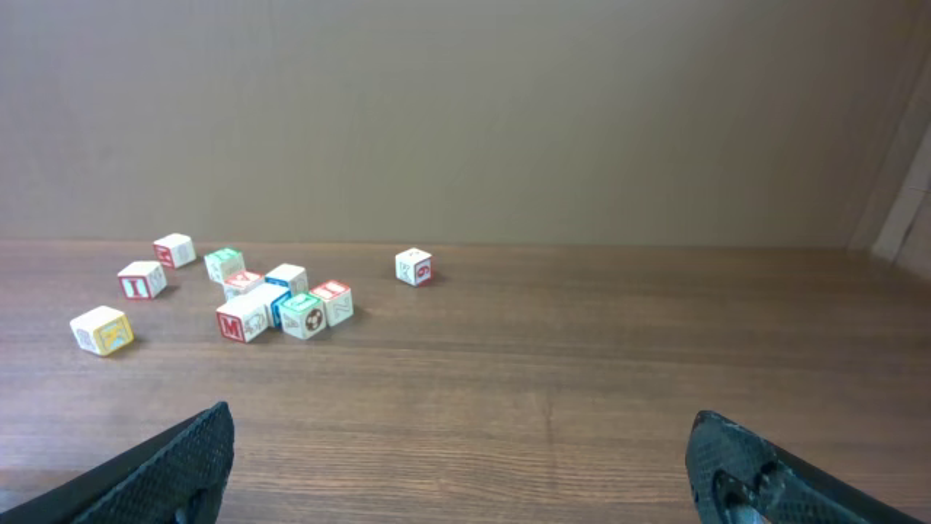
Prompt: Straight-line distance, gripper fingertips to the green-sided wooden cube near x=301, y=307? Use a full sentence.
Response: Measured at the fingertips, my distance to the green-sided wooden cube near x=301, y=307 is 14.4 inches.

Prompt: Is the fingertip distance to the pale wooden cube near x=102, y=329 shorter than 40 inches?
Response: yes

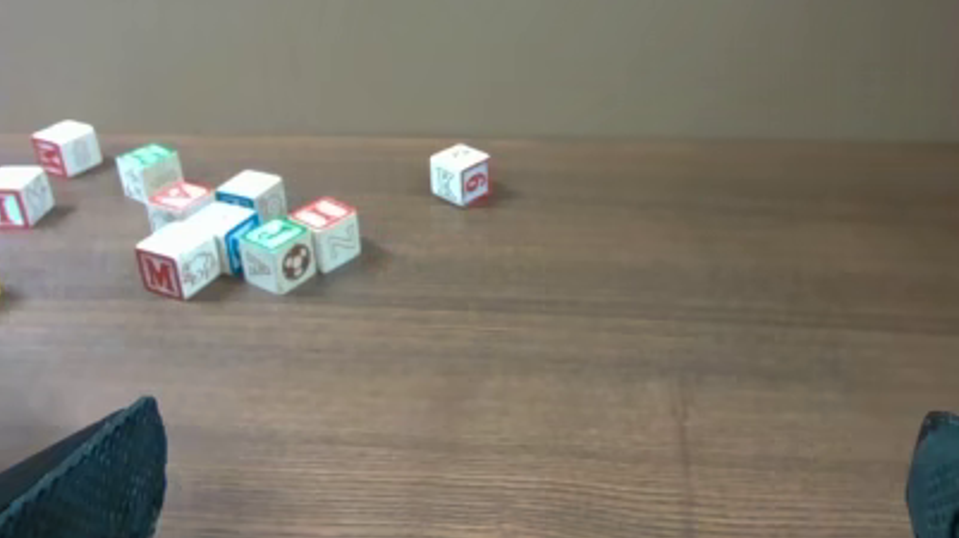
Prompt: Straight-line distance, gripper fingertips to the green-sided wooden cube near x=276, y=242? Use a full sentence.
Response: Measured at the fingertips, my distance to the green-sided wooden cube near x=276, y=242 is 14.3 inches.

Prompt: Is the fingertip distance to the red drawing near x=159, y=271 shorter than 21 inches?
Response: yes

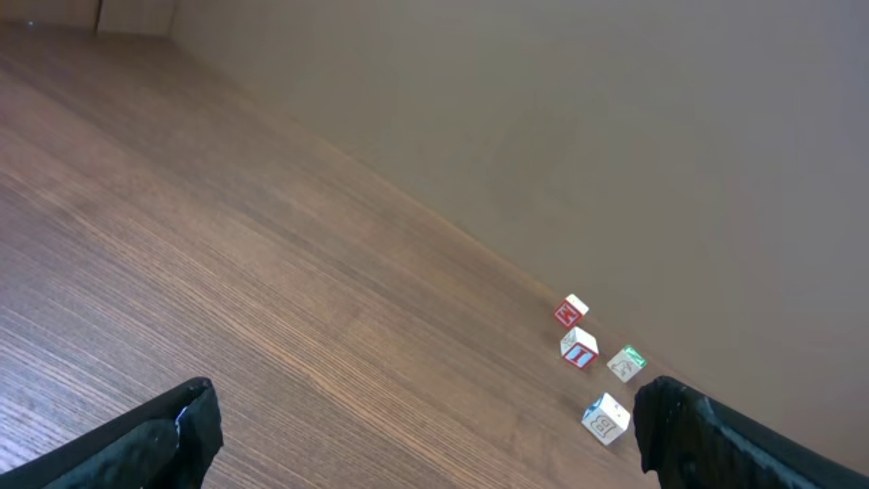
Prompt: Straight-line distance, gripper fingertips to the pale wooden cube near x=607, y=416? Use a full sentence.
Response: Measured at the fingertips, my distance to the pale wooden cube near x=607, y=416 is 14.5 inches.

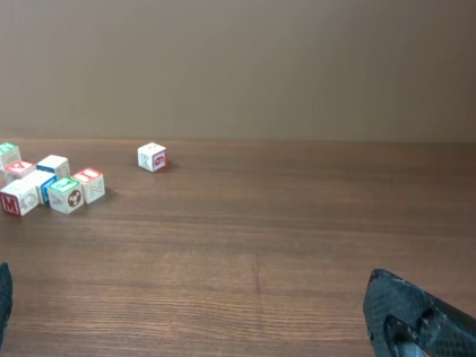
Prompt: Straight-line distance, gripper fingertips to the red drawing near x=9, y=202? Use a full sentence.
Response: Measured at the fingertips, my distance to the red drawing near x=9, y=202 is 15.5 inches.

